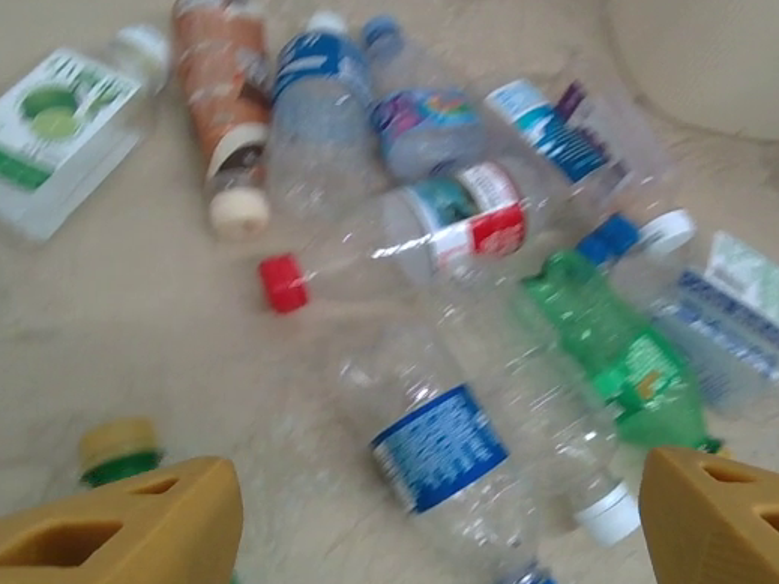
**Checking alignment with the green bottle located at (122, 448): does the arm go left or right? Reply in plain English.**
To grasp the green bottle located at (122, 448), the jaws have to slide left.

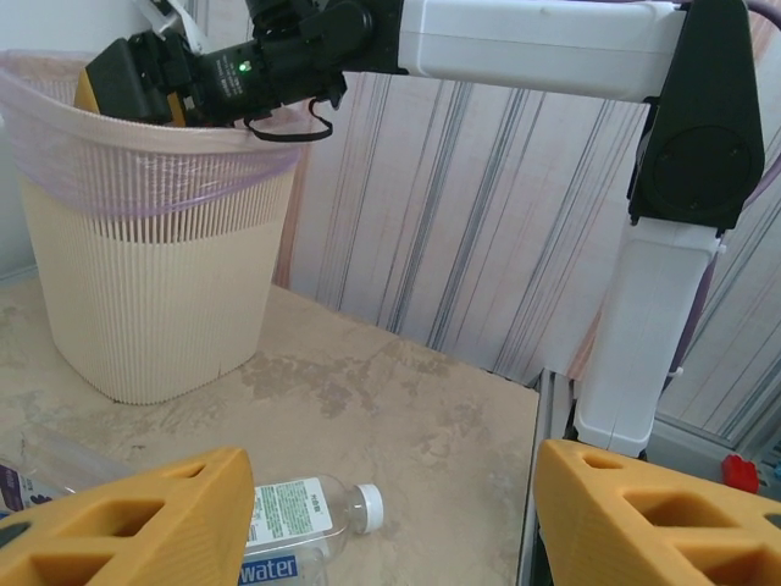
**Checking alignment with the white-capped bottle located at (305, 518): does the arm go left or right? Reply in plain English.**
To grasp the white-capped bottle located at (305, 518), the jaws have to slide left.

